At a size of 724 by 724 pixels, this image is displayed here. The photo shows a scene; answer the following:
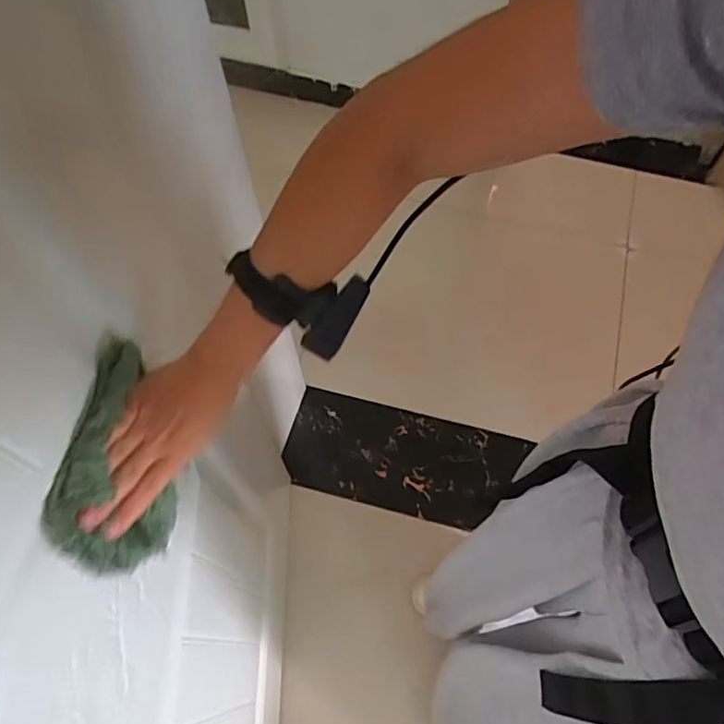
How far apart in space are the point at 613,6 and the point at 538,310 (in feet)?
5.15

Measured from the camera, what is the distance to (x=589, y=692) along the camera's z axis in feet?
1.41

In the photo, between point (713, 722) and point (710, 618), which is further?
point (713, 722)

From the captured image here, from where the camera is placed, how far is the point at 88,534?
363 mm

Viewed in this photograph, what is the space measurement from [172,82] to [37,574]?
2.749 feet

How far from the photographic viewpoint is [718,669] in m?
0.31

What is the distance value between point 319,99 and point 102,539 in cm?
192.9

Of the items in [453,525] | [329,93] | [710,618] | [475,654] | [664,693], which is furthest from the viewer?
[329,93]

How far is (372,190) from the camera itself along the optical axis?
371 mm

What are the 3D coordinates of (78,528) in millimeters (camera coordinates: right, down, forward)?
(-175, 104, 358)

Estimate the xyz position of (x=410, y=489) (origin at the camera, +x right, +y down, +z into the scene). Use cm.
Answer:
(11.6, 30.5, 133.4)

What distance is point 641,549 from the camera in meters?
0.35

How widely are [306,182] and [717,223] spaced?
1.61 metres

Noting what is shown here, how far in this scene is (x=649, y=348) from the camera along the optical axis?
1776 millimetres

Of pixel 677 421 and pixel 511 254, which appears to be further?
pixel 511 254

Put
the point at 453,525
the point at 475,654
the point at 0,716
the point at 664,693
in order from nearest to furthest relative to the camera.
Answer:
the point at 0,716 → the point at 664,693 → the point at 475,654 → the point at 453,525

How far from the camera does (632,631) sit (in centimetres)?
35.8

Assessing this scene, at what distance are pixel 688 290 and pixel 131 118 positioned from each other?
156.1cm

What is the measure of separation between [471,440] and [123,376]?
3.475 feet

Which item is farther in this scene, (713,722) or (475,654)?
(475,654)

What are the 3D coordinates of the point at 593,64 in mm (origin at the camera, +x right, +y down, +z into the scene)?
(97, -124, 238)

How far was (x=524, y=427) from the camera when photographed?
188.1 centimetres

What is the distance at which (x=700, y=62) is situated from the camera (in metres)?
0.21
